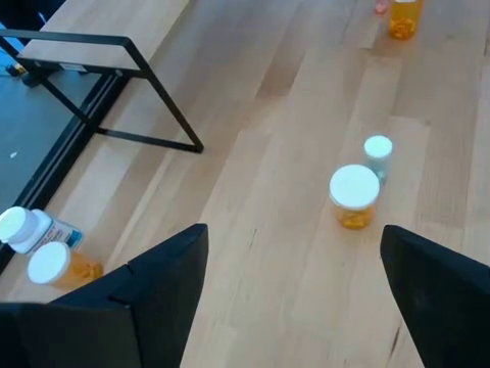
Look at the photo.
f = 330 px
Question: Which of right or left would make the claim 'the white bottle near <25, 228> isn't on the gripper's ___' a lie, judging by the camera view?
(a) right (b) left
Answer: b

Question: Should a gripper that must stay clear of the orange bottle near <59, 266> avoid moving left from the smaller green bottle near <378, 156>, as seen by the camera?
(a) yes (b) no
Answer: a

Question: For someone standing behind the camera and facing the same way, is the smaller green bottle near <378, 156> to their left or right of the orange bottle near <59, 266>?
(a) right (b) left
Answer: a

